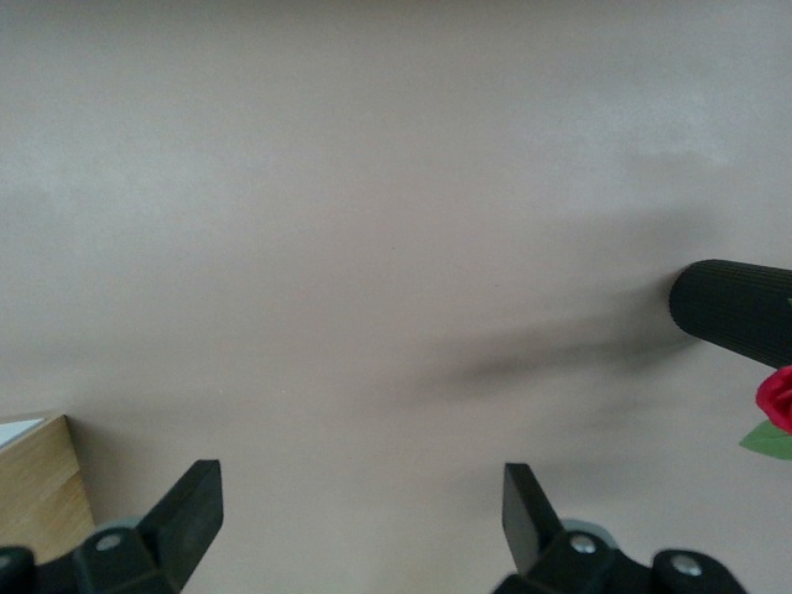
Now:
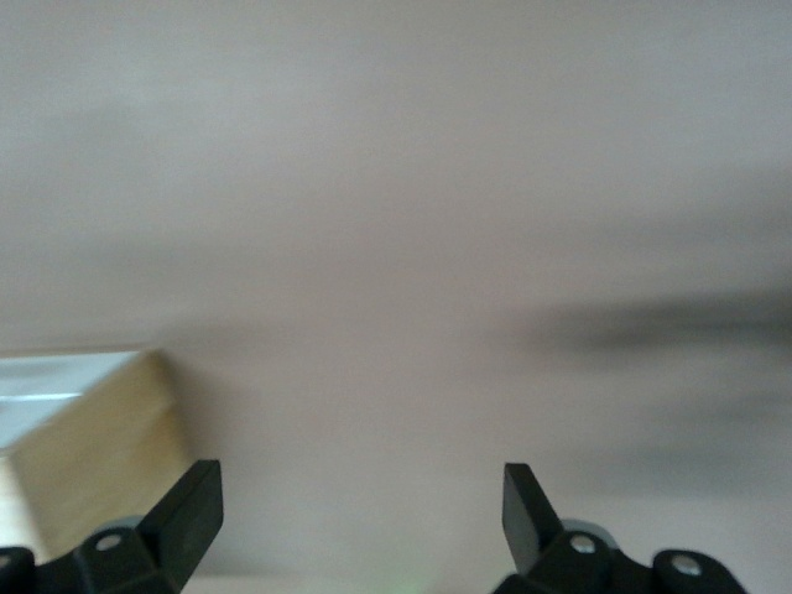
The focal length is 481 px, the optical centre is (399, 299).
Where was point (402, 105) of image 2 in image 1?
[282, 185]
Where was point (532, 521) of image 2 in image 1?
on the gripper
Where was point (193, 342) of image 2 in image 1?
[100, 405]
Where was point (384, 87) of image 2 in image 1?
[266, 171]
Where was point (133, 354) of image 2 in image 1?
[39, 420]
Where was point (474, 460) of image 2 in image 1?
[374, 496]
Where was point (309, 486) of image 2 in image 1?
[220, 541]
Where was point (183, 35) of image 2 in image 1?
[89, 133]
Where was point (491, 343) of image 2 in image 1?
[377, 383]
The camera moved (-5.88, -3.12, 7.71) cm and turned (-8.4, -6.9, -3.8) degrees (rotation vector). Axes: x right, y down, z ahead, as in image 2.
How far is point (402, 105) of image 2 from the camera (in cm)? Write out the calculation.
Match in image 1: (282, 185)
Lens distortion: small
Without the rotation = (282, 185) rotated by (8.4, 6.9, 3.8) degrees = (348, 105)
Disparity in x = 348 - 402 = -54 px
Pixels from centre = 348 - 399 = -51 px
Depth = (focal length × move right - pixels from centre × move ahead) / disparity = (481 × (-5.88) - (-51) × 7.71) / (-54) = (-2828.28 - (-393.21)) / (-54) = -2435.07 / (-54) = 45.1 cm
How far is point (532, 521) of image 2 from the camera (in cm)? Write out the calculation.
Match in image 1: it moves with the camera, so can't triangulate
Estimated depth ≈ 11.6 cm
